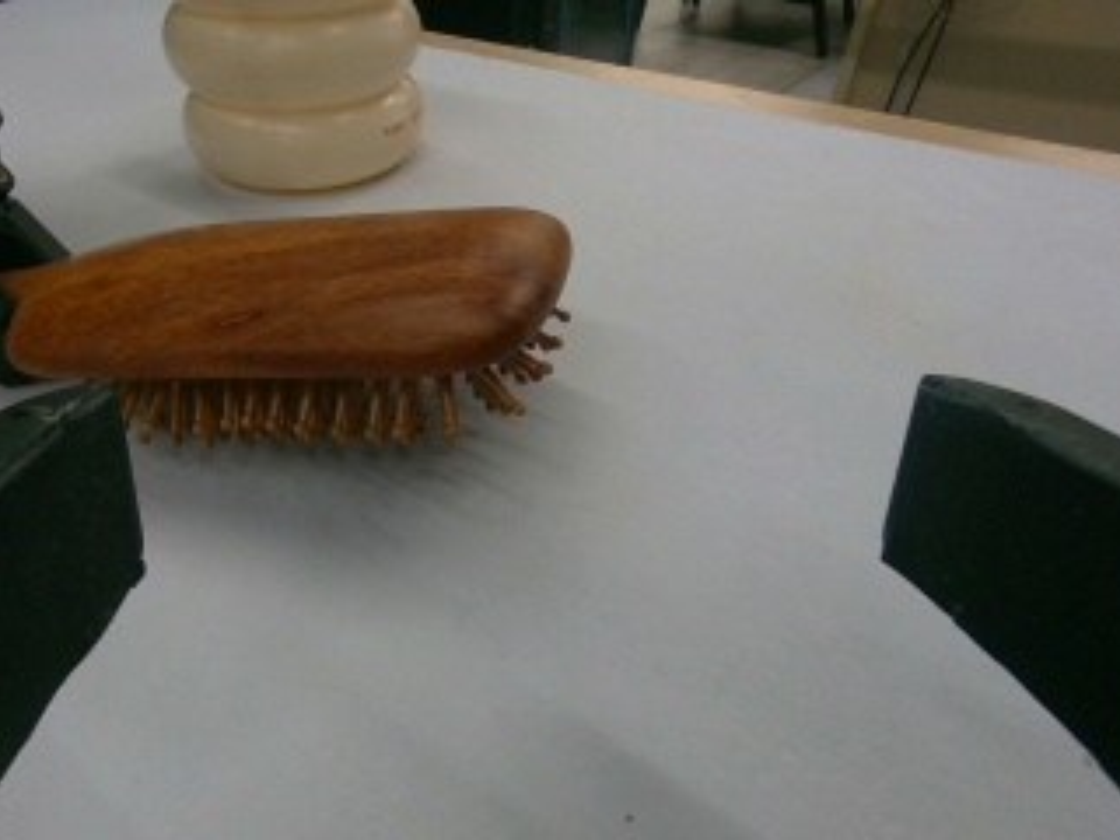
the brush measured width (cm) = 5.3
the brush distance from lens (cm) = 15.9
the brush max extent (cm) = 15.2
